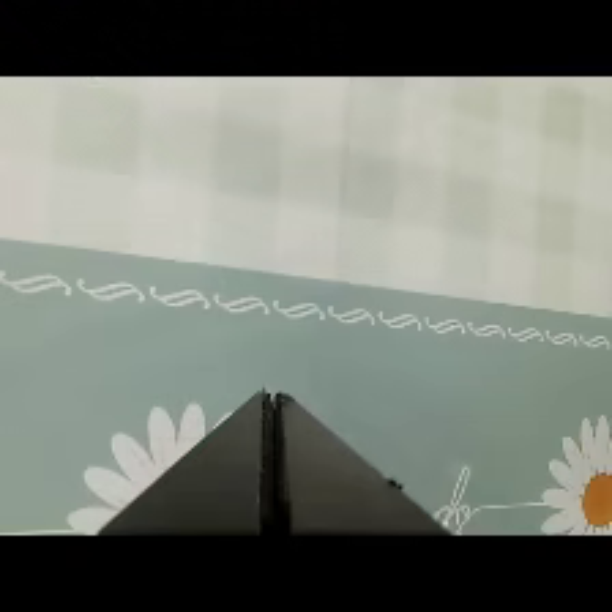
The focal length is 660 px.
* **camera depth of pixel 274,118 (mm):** 353
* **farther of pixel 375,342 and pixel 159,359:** pixel 375,342
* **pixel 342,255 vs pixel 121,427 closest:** pixel 121,427
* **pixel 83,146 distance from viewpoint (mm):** 308
